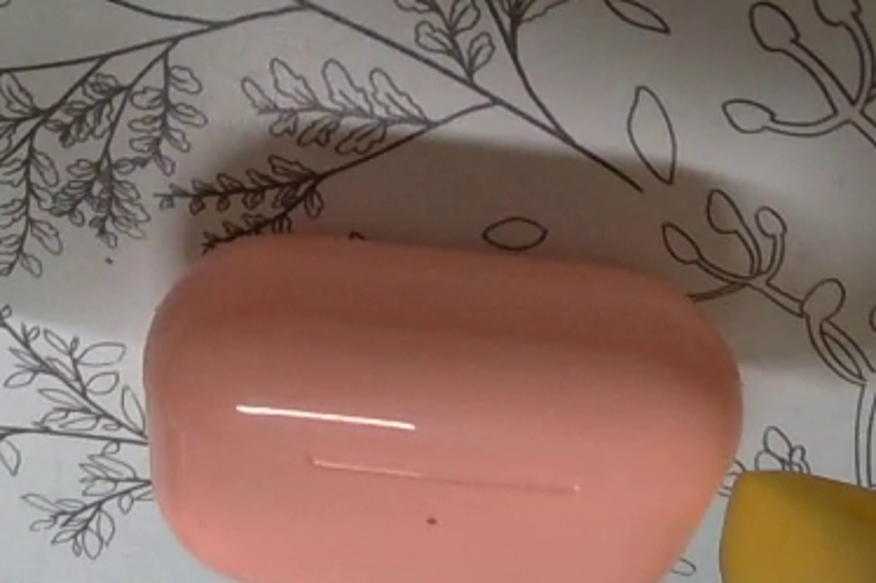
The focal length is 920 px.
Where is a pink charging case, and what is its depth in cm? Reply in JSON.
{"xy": [441, 417], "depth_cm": 8.3}
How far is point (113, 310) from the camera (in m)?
0.106
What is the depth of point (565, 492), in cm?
8.6
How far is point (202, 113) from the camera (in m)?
0.091
